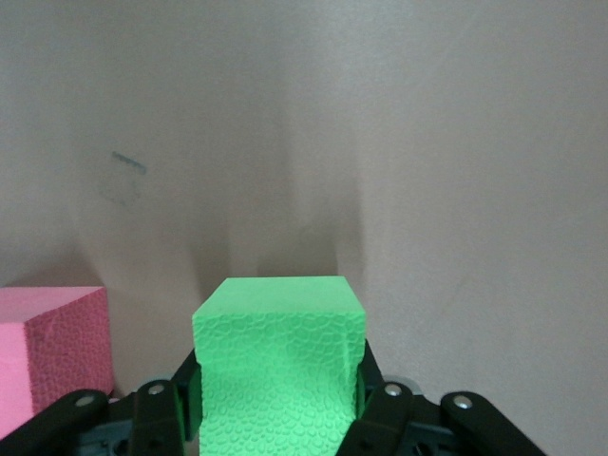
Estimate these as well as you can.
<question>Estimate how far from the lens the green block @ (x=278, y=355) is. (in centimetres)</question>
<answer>approx. 13.0 centimeters</answer>
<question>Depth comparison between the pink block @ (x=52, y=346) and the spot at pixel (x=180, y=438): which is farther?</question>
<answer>the pink block @ (x=52, y=346)</answer>
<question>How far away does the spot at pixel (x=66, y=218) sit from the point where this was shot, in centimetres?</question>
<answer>approx. 19.6 centimeters</answer>
